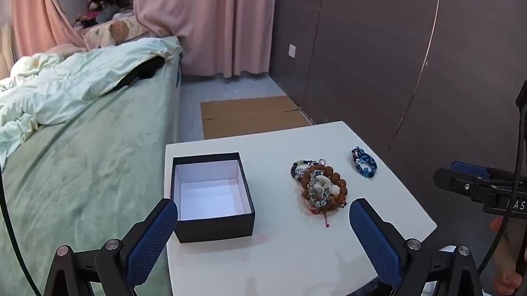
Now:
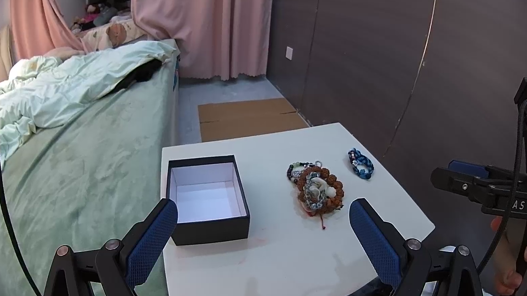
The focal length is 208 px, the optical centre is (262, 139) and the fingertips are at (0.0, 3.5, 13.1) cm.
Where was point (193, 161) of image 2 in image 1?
[197, 158]
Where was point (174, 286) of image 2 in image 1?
[177, 283]
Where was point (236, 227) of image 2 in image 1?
[240, 224]
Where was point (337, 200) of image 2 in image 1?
[341, 198]
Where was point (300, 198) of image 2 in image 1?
[304, 196]
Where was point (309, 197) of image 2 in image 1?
[313, 195]
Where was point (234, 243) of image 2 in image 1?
[238, 240]
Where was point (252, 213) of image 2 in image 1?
[257, 210]
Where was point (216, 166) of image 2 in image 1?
[221, 163]
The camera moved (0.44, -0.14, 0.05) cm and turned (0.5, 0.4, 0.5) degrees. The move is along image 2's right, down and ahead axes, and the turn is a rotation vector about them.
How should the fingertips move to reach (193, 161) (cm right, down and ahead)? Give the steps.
In image 1: (197, 158)
Lens distortion: small
With the camera's turn undone = (197, 158) rotated by (-0.5, -0.4, -0.5) degrees = (196, 160)
Disparity in x = 196 − 193 = 3 px, too small to triangulate
Depth by eye ≈ 30.6 cm
Right of the camera ≈ -10.6 cm
Down from the camera ≈ 3.4 cm
Offset = (right, down, depth) − fingertips = (-10.6, 3.4, 30.6) − (0.0, 3.5, 13.1) = (-10.6, -0.1, 17.5) cm
Is that point where the fingertips would close? no
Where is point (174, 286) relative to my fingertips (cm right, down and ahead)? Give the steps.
In image 1: (177, 283)
Lens distortion: too large to triangulate
Depth by eye ≈ 19.4 cm
Right of the camera ≈ -10.9 cm
Down from the camera ≈ 18.3 cm
Offset = (right, down, depth) − fingertips = (-10.9, 18.3, 19.4) − (0.0, 3.5, 13.1) = (-10.9, 14.8, 6.3) cm
Is that point where the fingertips would close? no
